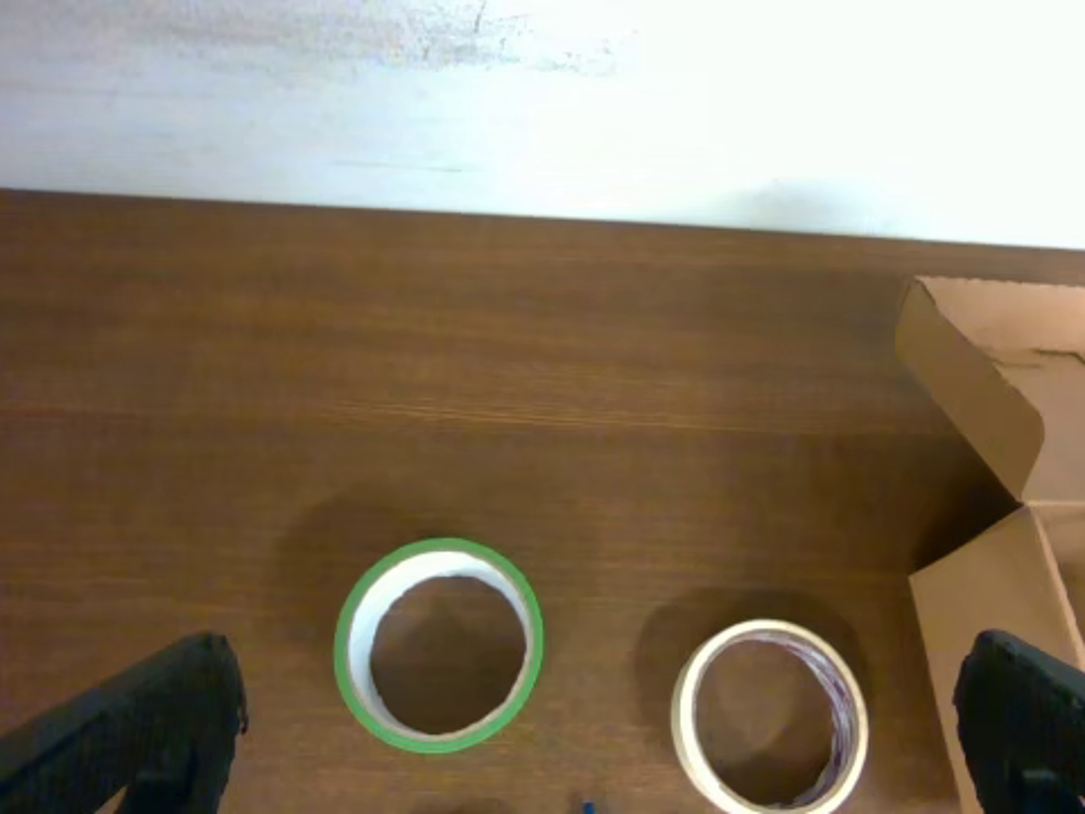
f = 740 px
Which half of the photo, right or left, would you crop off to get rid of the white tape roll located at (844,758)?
right
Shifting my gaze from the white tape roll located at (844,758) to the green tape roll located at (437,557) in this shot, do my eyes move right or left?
left
